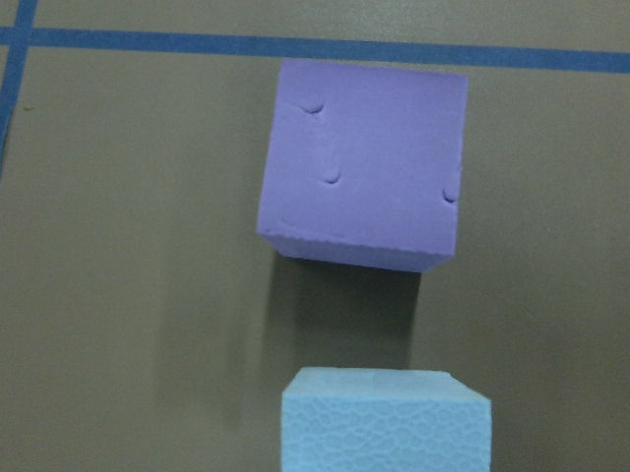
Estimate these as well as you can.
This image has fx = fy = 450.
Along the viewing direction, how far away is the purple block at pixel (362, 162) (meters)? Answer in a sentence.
The purple block at pixel (362, 162) is at a depth of 0.143 m.
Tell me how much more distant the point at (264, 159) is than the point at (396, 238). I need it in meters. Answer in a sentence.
The point at (264, 159) is more remote from the camera than the point at (396, 238) by 0.070 m.
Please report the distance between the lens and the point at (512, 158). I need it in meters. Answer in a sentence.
Relative to the camera, the point at (512, 158) sits at a depth of 0.202 m.
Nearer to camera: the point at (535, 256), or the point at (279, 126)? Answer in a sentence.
Measured from the camera, the closer of the point at (535, 256) and the point at (279, 126) is the point at (279, 126).
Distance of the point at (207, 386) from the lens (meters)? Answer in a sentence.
The point at (207, 386) appears at a camera distance of 0.194 m.
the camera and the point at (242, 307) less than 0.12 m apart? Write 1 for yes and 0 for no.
0
